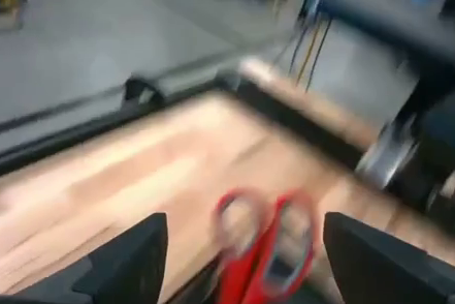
The gap from the gripper tips to the handles seen at (236, 277) is around 5.6 inches.
